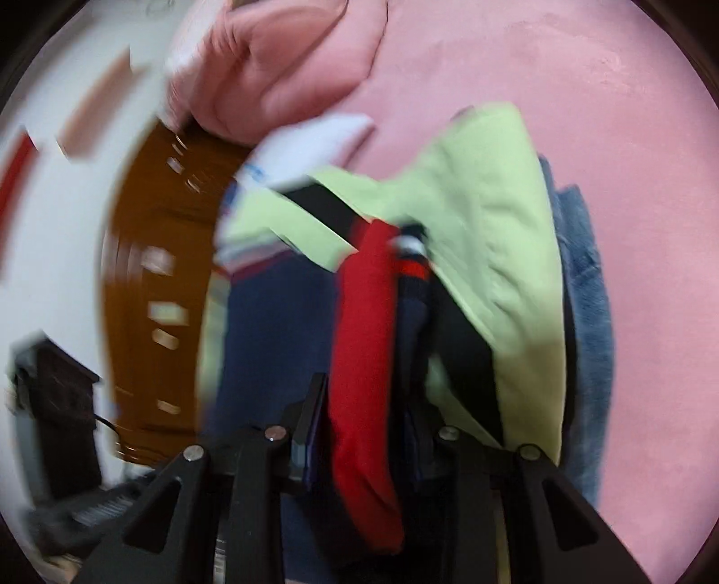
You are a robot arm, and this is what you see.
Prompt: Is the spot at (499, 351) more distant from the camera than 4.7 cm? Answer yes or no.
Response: yes

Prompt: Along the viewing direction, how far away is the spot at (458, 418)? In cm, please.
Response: Somewhere near 10.4 cm.

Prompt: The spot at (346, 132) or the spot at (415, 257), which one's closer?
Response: The closer one is the spot at (415, 257).

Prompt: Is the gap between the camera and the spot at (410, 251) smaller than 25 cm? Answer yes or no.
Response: yes

